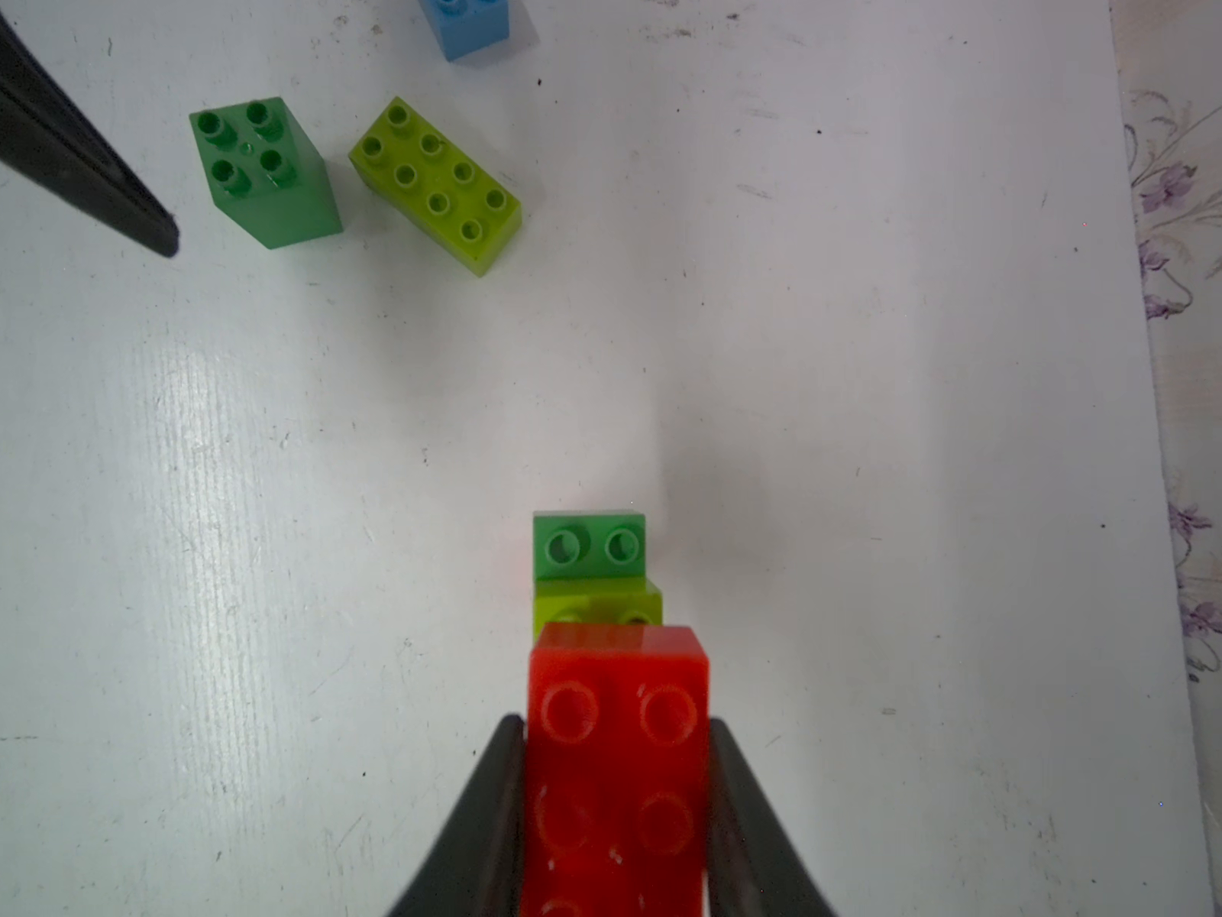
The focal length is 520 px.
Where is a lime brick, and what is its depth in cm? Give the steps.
Pixel: (411, 163)
Edges: (410, 219), (465, 154)
Apparent span = √((465 - 410)² + (219 - 154)²) = 85 px
True span ≈ 3.4 cm
Distance from the camera = focal length × true span / apparent span = 520 × 3.4 / 85 = 20.8 cm
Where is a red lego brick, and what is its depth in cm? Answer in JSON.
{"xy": [619, 679], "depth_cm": 8.7}
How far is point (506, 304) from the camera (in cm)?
23.7
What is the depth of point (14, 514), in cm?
20.5
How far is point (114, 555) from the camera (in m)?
0.21
